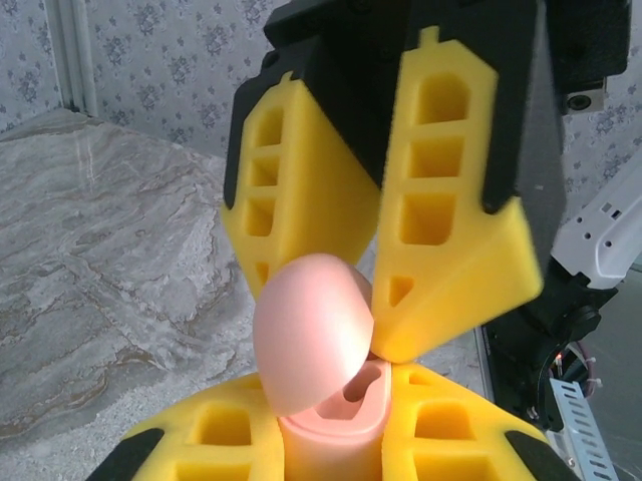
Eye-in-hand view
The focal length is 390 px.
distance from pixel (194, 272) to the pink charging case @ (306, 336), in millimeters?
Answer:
418 millimeters
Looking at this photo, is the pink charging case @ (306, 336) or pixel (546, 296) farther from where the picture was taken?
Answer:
Pixel (546, 296)
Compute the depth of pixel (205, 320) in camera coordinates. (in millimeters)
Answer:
409 millimeters
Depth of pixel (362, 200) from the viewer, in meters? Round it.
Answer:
0.12 meters
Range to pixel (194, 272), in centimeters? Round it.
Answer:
46 centimeters
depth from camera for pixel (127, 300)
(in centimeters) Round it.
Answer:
40 centimeters
